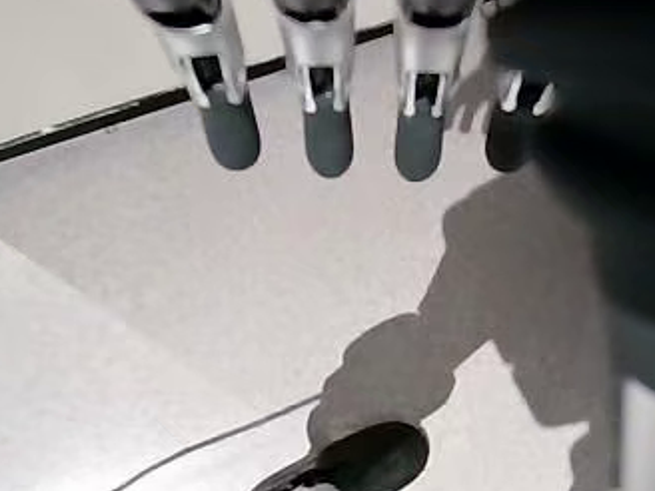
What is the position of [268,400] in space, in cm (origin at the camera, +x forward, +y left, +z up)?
(61.6, 6.1, -15.7)

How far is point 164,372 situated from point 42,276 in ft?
0.506

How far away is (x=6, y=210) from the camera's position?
2.219 feet

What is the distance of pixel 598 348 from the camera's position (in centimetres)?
61.4

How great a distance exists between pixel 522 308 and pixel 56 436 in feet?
1.592

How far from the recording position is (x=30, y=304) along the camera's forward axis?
2.111 ft

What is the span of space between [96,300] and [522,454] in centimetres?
46.2

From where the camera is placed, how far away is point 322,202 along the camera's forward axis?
2.214 ft

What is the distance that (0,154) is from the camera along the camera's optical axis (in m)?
0.674

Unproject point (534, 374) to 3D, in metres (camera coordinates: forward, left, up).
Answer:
(0.610, -0.214, -0.131)

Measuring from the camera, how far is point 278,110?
70.3 centimetres

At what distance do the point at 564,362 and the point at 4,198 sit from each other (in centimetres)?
59.6

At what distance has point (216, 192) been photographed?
26.93 inches

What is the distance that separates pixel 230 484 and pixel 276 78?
0.425 meters

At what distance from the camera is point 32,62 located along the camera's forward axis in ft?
1.917

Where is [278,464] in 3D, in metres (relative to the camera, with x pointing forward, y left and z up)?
(0.593, 0.050, -0.218)

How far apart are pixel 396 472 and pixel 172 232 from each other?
0.339 metres

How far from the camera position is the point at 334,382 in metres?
0.622
